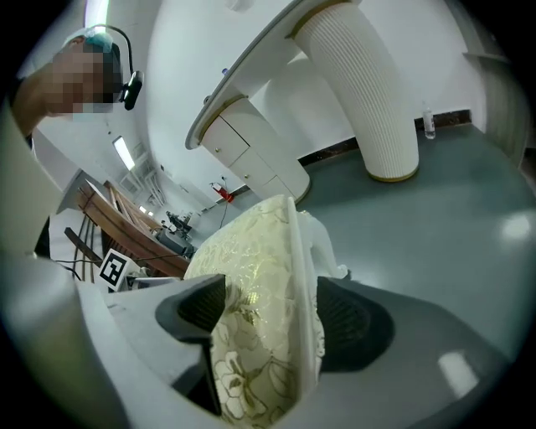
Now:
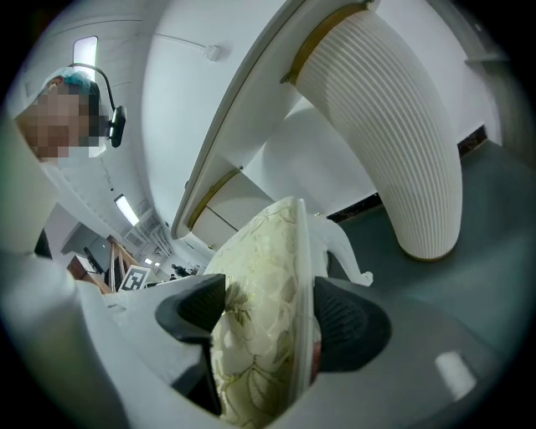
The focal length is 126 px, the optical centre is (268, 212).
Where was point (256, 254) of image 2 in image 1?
moved
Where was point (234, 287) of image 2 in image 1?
on the gripper
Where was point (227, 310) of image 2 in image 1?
on the gripper
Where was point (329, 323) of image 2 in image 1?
on the gripper
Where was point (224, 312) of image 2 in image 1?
on the gripper
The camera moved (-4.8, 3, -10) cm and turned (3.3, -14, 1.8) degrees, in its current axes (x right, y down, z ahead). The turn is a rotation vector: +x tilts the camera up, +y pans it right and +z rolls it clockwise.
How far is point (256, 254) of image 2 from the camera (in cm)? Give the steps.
In image 1: it moved, so can't triangulate
Estimated depth ≈ 9.9 cm
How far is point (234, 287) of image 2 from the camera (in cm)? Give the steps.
In image 1: it moves with the camera, so can't triangulate
Estimated depth ≈ 9.1 cm
